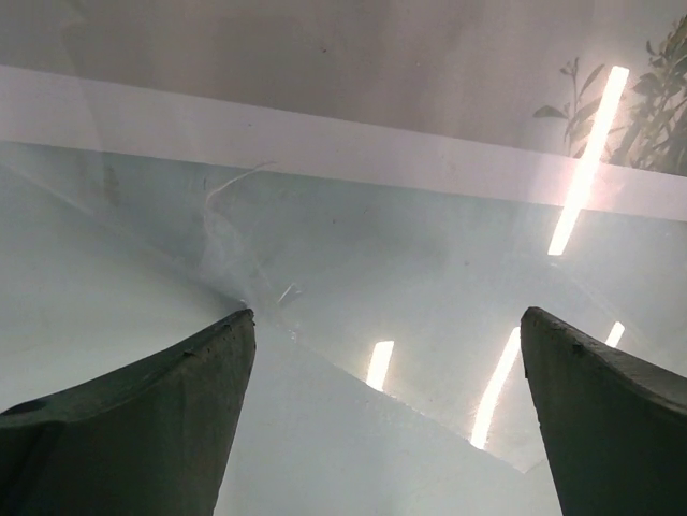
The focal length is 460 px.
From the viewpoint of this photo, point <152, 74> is 107 mm away.
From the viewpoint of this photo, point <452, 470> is 237 mm away.
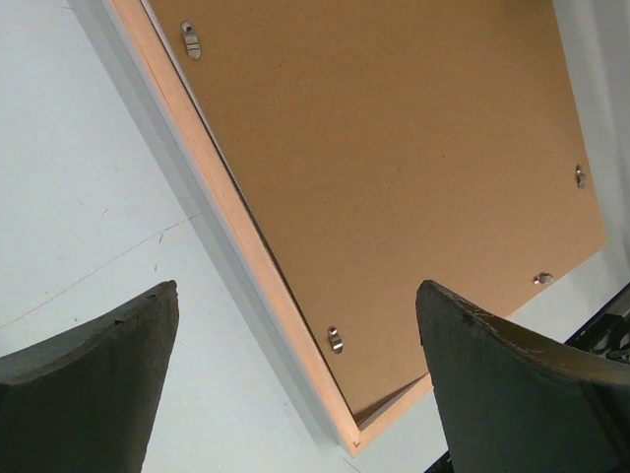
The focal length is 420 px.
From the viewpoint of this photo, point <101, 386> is 90 mm away.
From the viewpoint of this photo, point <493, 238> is 405 mm away.
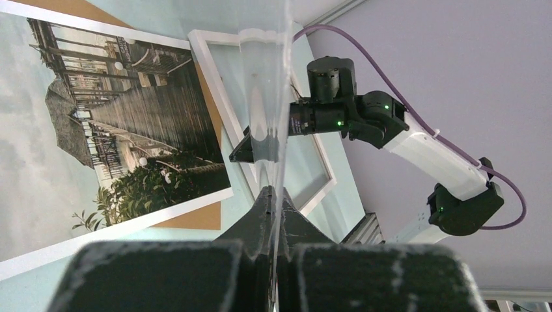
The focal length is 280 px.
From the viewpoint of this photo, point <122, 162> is 371 mm away.
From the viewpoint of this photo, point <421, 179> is 938 mm away.
